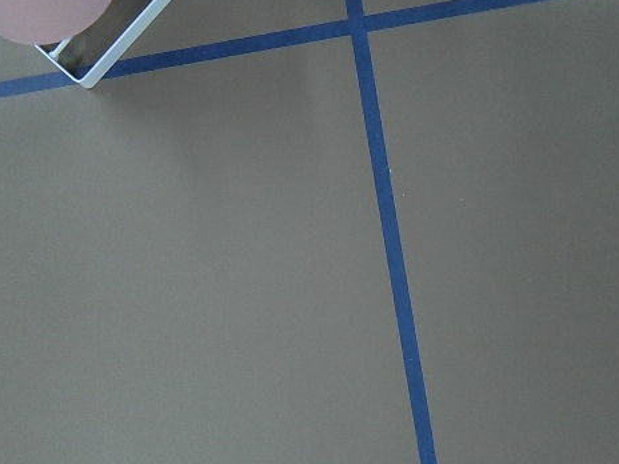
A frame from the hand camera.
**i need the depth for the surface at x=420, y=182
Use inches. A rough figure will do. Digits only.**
15

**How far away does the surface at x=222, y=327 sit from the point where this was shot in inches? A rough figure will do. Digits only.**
15

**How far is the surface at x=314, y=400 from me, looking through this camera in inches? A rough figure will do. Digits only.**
15

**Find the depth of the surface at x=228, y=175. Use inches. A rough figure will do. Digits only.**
15

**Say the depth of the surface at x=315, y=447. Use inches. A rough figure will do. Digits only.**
15

